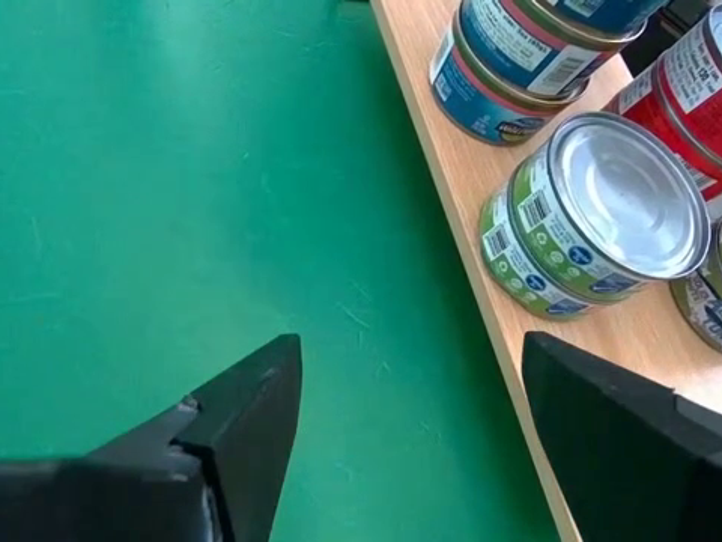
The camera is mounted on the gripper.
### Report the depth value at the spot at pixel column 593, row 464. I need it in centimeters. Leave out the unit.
7.9

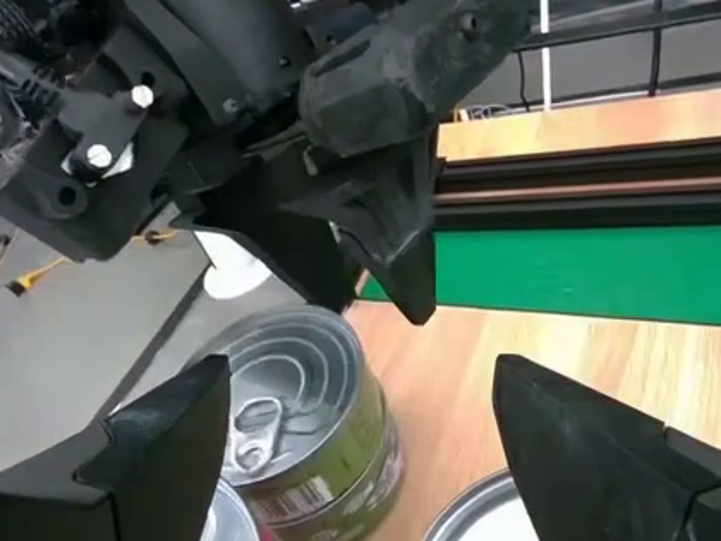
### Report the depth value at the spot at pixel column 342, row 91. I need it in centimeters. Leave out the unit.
12.7

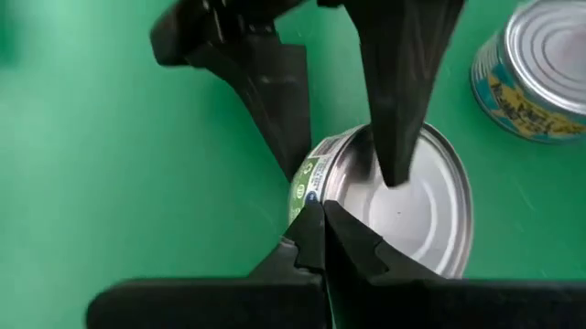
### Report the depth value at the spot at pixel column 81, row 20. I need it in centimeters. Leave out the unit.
22.6

